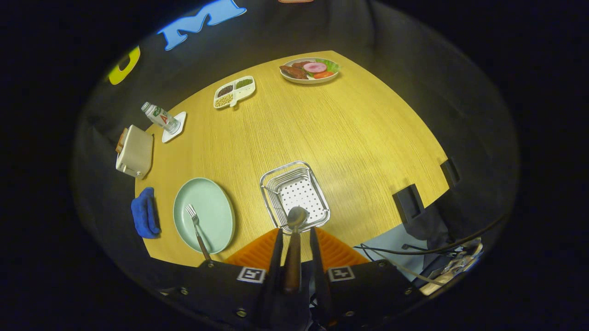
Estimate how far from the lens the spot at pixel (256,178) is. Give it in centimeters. 31.6 cm
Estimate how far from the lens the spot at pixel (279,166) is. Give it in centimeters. 32.0 cm
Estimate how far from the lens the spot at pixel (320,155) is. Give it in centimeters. 31.9 cm
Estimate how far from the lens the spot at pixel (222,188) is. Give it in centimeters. 31.5 cm
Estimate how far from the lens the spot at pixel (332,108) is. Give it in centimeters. 36.4 cm
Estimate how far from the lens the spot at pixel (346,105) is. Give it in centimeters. 36.3 cm
